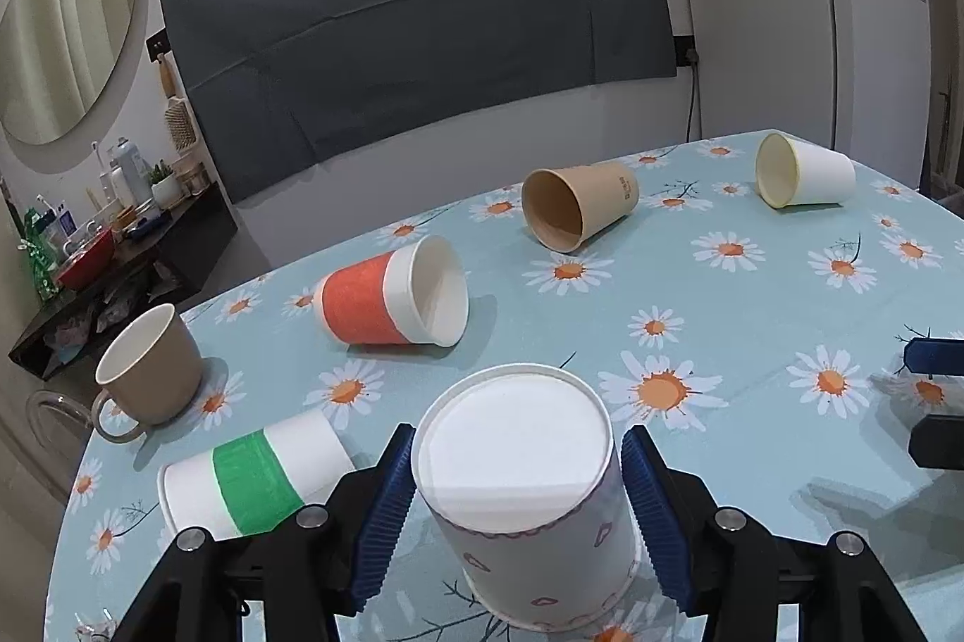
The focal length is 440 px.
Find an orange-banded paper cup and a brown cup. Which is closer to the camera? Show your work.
Orange-banded paper cup: pixel (408, 294), depth ≈ 23.6 cm
Brown cup: pixel (584, 198), depth ≈ 31.2 cm
Comparison: 23.6 < 31.2
Answer: orange-banded paper cup
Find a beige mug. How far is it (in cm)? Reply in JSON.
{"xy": [150, 370], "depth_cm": 24.0}
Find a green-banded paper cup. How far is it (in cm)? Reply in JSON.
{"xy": [239, 488], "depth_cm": 14.4}
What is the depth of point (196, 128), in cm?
69.9
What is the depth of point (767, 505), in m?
0.158
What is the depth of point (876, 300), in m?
0.236
